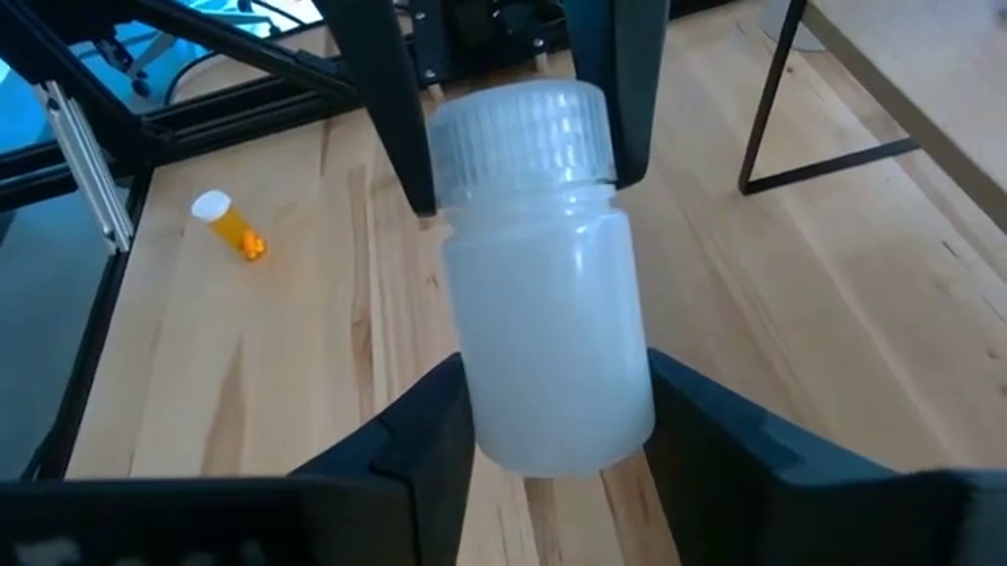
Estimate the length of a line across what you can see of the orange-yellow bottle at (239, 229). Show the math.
Real size ~ 6.4 cm
Endpoints: (200, 197), (265, 251)
Size in pixels = sqrt((265 - 200)**2 + (251 - 197)**2) = 85 px
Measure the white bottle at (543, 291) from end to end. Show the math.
Real size ~ 6.5 cm
Endpoints: (511, 86), (573, 474)
Size in pixels = sqrt((573 - 511)**2 + (474 - 86)**2) = 393 px
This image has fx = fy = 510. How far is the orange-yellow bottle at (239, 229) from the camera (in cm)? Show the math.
Depth = focal length * real size / size in pixels = 510 * 6.4 / 85 = 38.4 cm
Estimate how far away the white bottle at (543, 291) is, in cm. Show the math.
Depth = focal length * real size / size in pixels = 510 * 6.5 / 393 = 8.4 cm
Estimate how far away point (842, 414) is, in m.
0.283
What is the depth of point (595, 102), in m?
0.088
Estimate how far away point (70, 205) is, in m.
0.511
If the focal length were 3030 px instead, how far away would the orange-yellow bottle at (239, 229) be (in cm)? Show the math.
Depth = focal length * real size / size in pixels = 3030 * 6.4 / 85 = 228.1 cm
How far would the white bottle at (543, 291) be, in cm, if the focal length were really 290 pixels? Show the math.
Depth = focal length * real size / size in pixels = 290 * 6.5 / 393 = 4.8 cm
